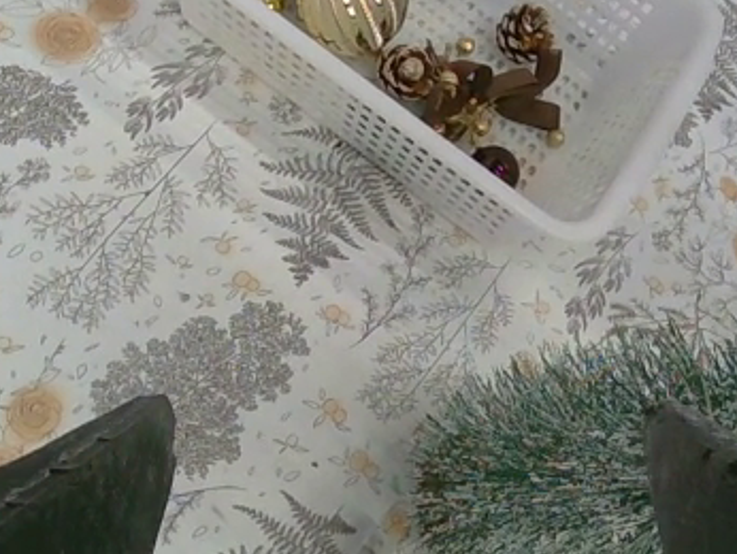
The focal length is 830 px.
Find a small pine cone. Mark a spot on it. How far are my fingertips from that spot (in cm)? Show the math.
Where the fingertips would meet: at (403, 418), depth ≈ 14.9 cm
Small pine cone: at (522, 35), depth ≈ 61.3 cm
Forward = object depth − fingertip depth = 61.3 − 14.9 = 46.4 cm
Right of the fingertips ≈ 8.2 cm
Down from the fingertips ≈ -22.3 cm
Straight-line distance = √(forward² + right² + down²) = √(46.4² + 8.2² + (-22.3)²) = 52.1 cm
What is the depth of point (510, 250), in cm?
58.8
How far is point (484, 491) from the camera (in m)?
0.370
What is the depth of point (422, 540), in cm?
49.2
